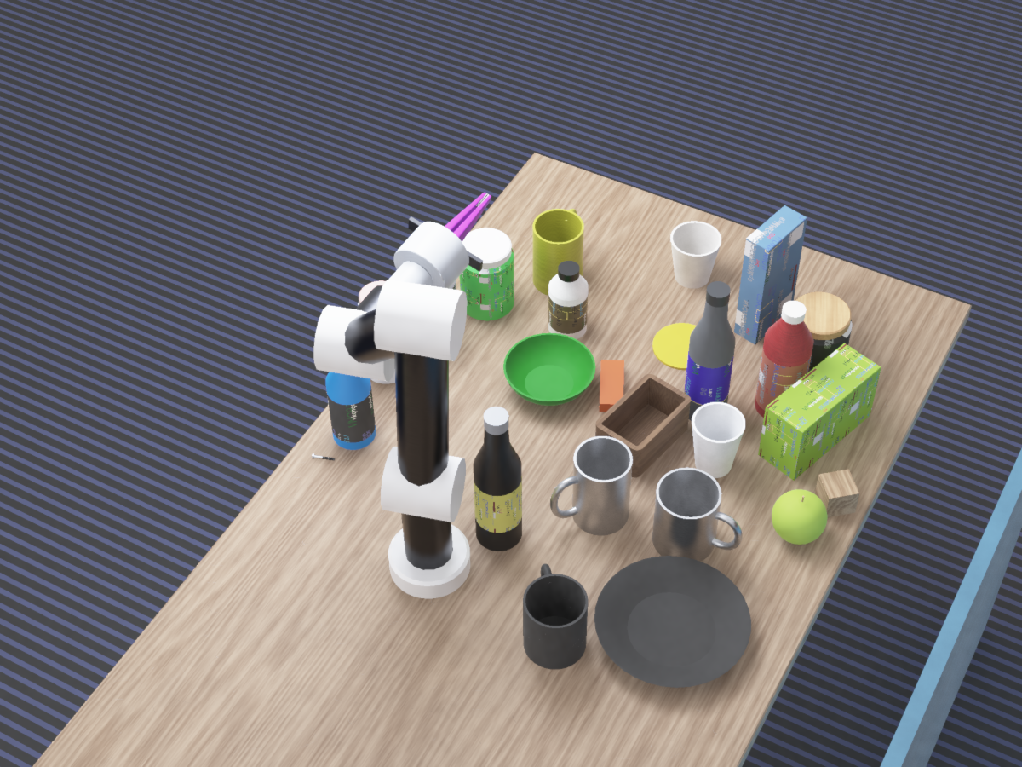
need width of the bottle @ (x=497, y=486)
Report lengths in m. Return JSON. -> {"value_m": 0.06}
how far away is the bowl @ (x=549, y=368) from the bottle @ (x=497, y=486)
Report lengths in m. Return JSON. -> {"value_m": 0.34}
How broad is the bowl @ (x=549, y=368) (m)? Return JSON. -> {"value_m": 0.13}
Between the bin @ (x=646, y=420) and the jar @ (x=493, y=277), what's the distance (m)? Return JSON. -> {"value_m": 0.30}
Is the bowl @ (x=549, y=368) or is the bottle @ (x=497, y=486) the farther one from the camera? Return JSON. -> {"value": "bowl"}
